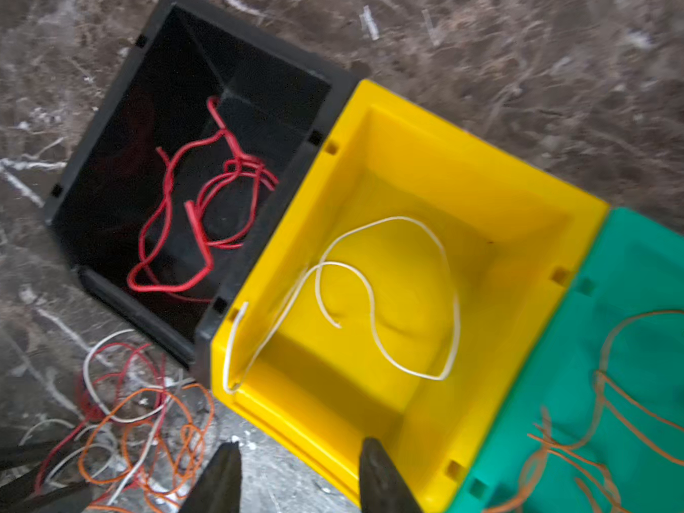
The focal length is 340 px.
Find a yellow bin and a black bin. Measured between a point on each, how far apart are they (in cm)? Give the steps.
Yellow bin: pixel (321, 392), depth ~ 22.5 cm
Black bin: pixel (200, 55), depth ~ 21.6 cm
Offset across the image ~ 21.7 cm
Depth offset = 22.5 - 21.6 = 0.9 cm
Distance = sqrt(offset across the image**2 + depth offset**2) = sqrt(21.7**2 + 0.9**2) = 21.7 cm
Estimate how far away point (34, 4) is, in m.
0.300
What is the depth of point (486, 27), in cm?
23.3
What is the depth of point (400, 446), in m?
0.194
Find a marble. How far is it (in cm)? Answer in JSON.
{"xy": [612, 69], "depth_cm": 21.8}
